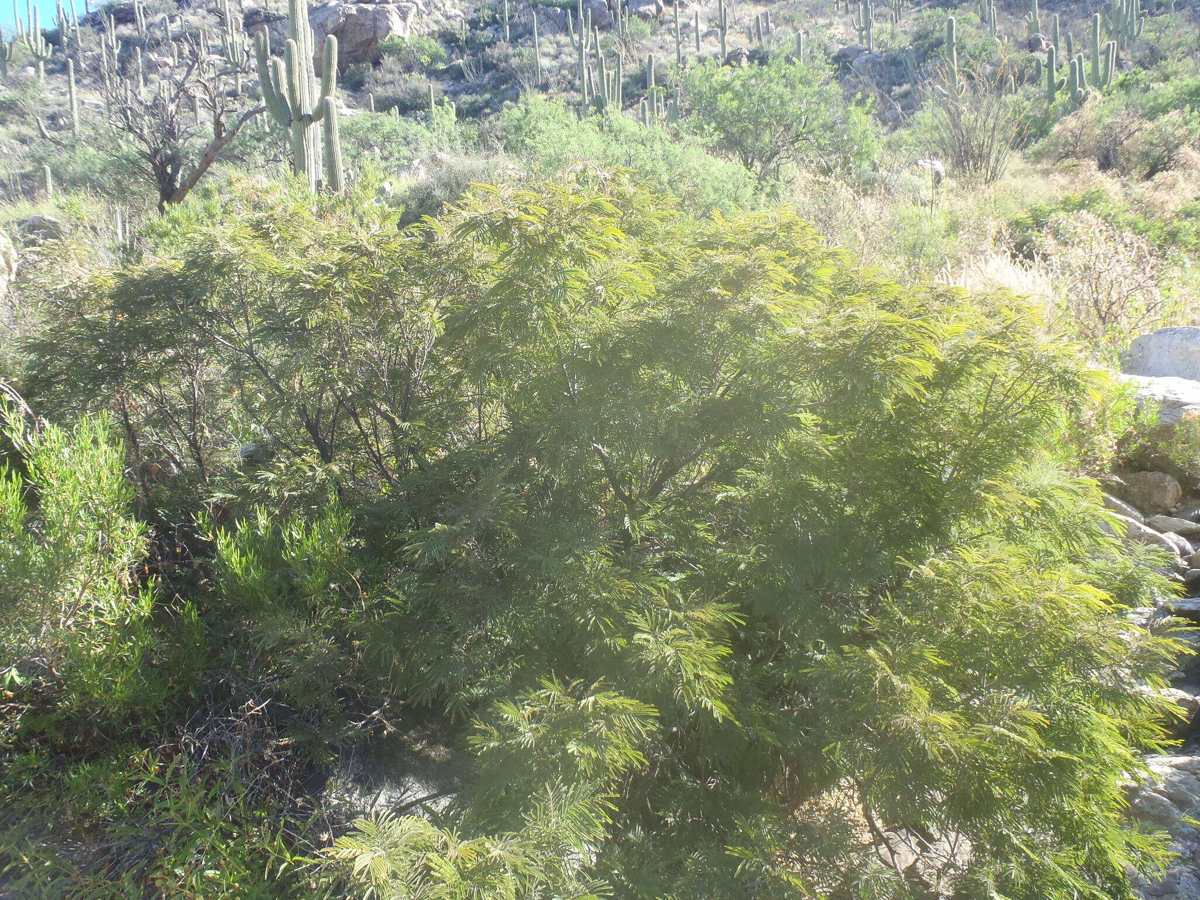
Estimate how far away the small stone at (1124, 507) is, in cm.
562.9
